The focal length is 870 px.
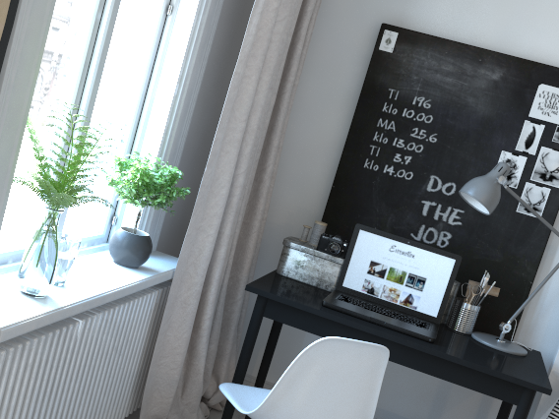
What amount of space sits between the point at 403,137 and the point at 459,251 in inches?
21.8

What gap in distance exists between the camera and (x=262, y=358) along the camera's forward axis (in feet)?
12.9

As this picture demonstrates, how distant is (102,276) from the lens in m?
2.83

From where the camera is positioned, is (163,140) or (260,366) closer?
(163,140)

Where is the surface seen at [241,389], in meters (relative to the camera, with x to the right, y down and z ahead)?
(-0.14, 0.65, 3.10)

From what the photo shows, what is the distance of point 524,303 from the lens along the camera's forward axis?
11.9 feet

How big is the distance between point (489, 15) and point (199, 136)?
1.35 metres

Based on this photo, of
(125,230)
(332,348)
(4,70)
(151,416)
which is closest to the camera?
(4,70)

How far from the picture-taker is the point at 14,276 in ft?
8.29

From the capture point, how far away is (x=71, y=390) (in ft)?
8.96

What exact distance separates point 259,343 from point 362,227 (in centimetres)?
89

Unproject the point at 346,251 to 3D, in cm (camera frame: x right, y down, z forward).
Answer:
(28, 18, 366)

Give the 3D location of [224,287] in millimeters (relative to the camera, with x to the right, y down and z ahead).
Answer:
(-230, 329, 3652)

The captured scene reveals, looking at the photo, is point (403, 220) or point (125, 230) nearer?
point (125, 230)

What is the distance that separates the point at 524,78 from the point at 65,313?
229cm

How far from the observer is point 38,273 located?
2.36 m

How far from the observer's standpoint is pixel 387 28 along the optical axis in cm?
388

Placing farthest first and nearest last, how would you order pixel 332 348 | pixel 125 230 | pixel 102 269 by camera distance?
1. pixel 125 230
2. pixel 102 269
3. pixel 332 348

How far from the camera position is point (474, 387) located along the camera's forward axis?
10.5 feet

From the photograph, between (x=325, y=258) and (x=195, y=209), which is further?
(x=325, y=258)

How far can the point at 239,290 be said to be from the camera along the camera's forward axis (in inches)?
150

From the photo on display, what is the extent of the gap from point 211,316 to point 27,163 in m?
1.16

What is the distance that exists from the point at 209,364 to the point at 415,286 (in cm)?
94
